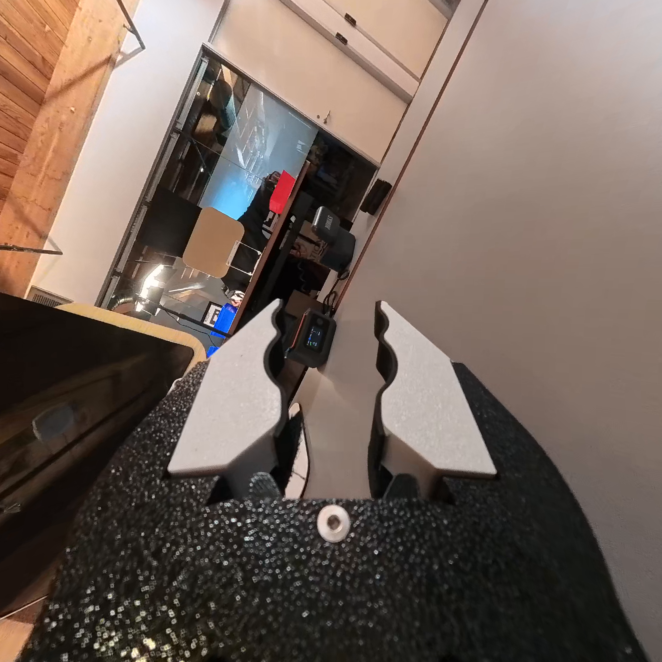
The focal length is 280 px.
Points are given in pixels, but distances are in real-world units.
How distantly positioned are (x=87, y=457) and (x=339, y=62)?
478.1 centimetres

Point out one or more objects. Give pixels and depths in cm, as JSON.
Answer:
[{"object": "dark screen", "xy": [71, 394], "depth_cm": 34.2}, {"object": "black charger block", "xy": [331, 240], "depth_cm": 48.0}, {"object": "lit screen", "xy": [312, 340], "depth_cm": 39.7}, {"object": "white table", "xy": [501, 250], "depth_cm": 18.5}]

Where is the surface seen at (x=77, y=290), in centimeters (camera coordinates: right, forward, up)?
(-296.8, 325.5, 47.5)

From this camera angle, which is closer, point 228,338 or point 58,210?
point 228,338

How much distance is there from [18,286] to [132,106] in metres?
2.333

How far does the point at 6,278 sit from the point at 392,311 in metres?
4.590

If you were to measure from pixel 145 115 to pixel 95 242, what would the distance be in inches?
60.01

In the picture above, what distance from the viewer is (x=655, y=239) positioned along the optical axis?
112 millimetres

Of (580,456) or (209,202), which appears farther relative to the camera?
(209,202)

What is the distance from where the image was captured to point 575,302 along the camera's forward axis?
0.130 metres

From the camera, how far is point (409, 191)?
15.18 inches

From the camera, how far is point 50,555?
274 mm

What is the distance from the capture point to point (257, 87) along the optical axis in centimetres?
335.8

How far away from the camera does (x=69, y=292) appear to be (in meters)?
3.238

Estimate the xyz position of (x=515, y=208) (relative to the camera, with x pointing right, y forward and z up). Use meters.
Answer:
(0.126, 0.189, 0.083)

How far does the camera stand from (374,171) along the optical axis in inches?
152.59

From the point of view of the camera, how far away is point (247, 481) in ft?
0.217
